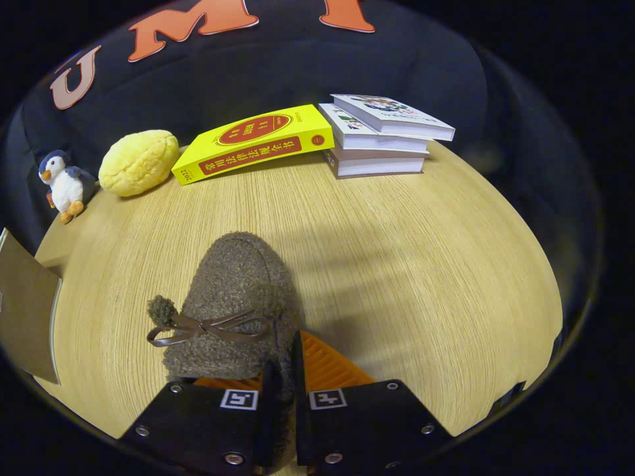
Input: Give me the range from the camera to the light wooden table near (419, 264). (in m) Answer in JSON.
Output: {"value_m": 0.210}
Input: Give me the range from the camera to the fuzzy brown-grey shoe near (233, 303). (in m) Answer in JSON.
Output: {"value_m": 0.119}
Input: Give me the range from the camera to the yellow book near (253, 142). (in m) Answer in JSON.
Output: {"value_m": 0.281}
